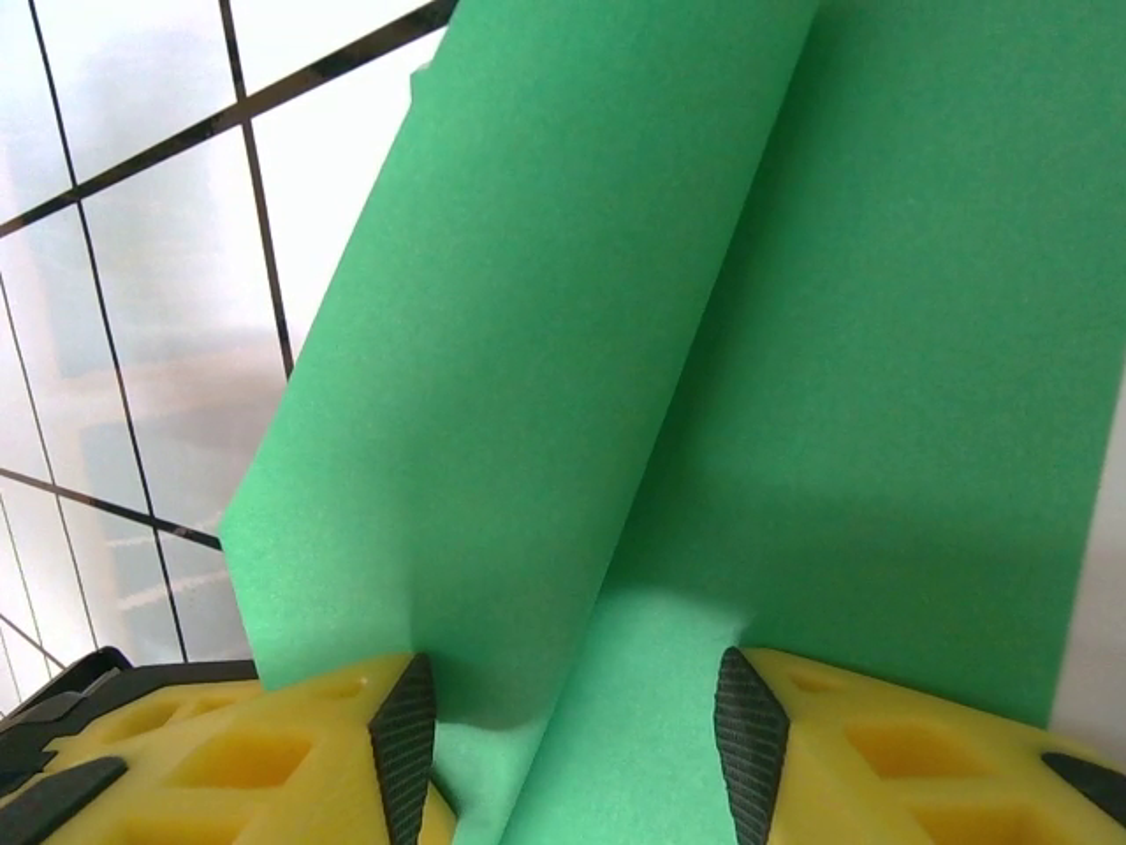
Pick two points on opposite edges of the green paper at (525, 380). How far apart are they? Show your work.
Real span ≈ 4.3 cm
Endpoints: (323, 304), (657, 430)
Apparent span = √((657 - 323)² + (430 - 304)²) = 357 px
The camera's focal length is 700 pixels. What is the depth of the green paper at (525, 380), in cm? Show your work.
Distance from the camera = focal length · real span / apparent span = 700 · 4.3 / 357 = 8.4 cm
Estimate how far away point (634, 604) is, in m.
0.099
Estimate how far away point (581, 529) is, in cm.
8.2
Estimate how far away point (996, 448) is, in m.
0.068
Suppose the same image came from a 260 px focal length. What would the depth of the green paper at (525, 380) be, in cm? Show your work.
Distance from the camera = focal length · real span / apparent span = 260 · 4.3 / 357 = 3.1 cm
